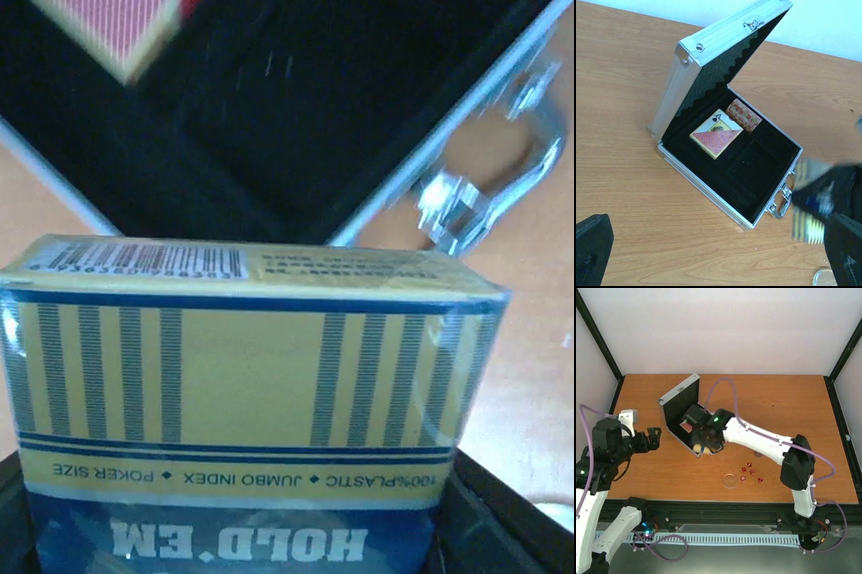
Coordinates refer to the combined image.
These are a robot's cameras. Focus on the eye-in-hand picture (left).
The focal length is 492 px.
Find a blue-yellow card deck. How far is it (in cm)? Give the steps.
Location: (249, 376)
Edges: (12, 412), (468, 412)
Span in pixels = 468 − 12 = 456 px
Physical span ≈ 6.5 cm
Depth = focal length × physical span / span in pixels = 492 × 6.5 / 456 = 7.0 cm
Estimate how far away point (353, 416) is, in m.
0.069
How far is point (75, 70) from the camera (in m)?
0.222
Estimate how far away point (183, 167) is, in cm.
21.7
